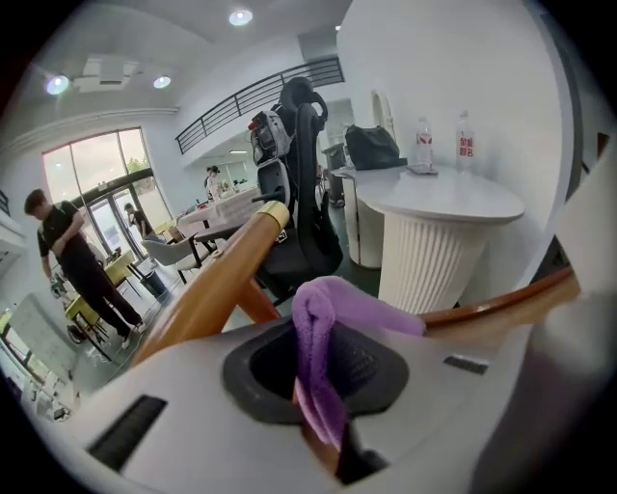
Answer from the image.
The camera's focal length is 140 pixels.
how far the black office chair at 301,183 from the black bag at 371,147 It comes to 43.7 cm.
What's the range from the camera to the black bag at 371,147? Roughly 56.1 cm from the viewpoint.
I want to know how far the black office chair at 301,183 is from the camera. Around 40.8 cm.
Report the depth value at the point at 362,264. About 117.1 cm.
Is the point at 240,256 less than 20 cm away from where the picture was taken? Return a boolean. true
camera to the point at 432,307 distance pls Roughly 28.1 cm from the viewpoint.
